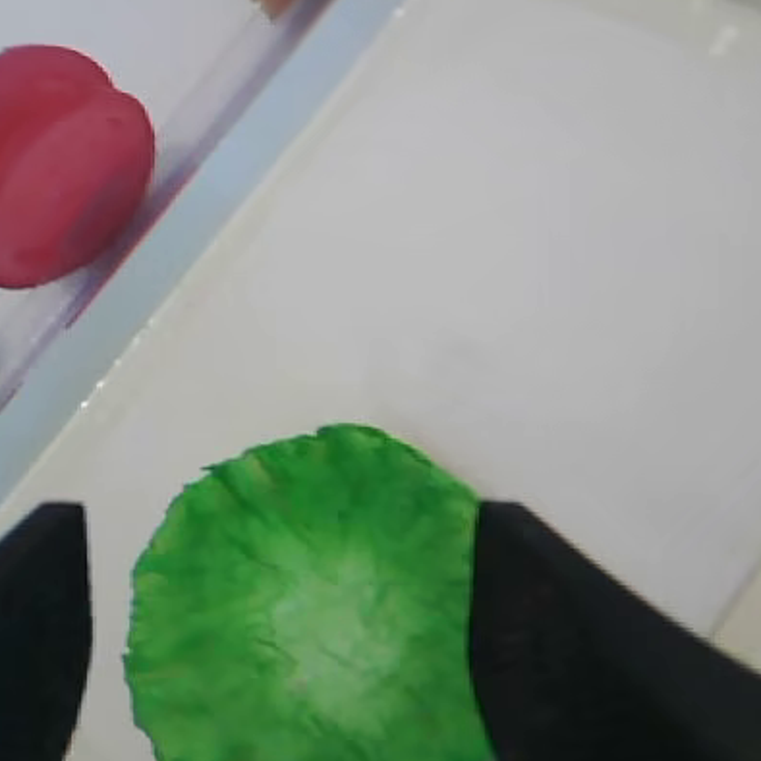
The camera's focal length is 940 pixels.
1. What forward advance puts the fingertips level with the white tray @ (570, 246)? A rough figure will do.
Approx. 20cm.
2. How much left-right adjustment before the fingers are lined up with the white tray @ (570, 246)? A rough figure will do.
For the white tray @ (570, 246): 10cm to the right.
